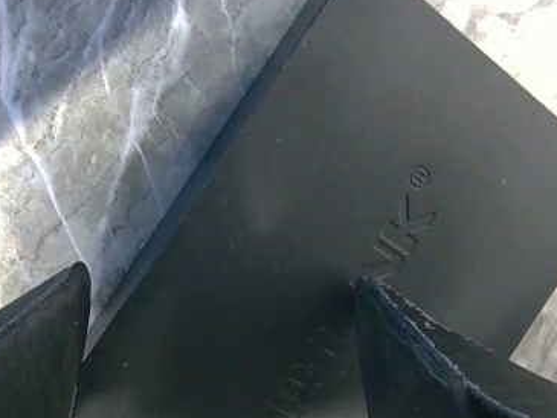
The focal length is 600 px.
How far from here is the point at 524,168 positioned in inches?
6.36

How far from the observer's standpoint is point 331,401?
15.6cm

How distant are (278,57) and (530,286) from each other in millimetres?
93

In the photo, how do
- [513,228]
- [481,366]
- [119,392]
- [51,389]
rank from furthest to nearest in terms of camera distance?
1. [513,228]
2. [119,392]
3. [51,389]
4. [481,366]

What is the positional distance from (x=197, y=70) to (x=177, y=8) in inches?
0.66

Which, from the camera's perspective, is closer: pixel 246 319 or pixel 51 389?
pixel 51 389

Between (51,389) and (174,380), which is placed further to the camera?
(174,380)

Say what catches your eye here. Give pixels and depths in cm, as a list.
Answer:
- small black box [374,229]: 15.3 cm

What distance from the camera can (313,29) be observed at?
143mm

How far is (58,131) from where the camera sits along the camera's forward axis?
0.153m

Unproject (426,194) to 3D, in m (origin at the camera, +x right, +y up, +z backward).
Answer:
(0.038, 0.004, -0.155)

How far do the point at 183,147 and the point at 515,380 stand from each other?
105 millimetres

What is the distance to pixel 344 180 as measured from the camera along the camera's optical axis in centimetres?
14.9

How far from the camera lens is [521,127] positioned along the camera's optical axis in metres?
0.160

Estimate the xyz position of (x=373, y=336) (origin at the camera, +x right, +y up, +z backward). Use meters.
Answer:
(0.020, -0.028, -0.130)

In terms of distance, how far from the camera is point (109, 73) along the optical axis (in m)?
0.154

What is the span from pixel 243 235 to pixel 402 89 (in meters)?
0.053

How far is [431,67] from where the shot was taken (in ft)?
0.495
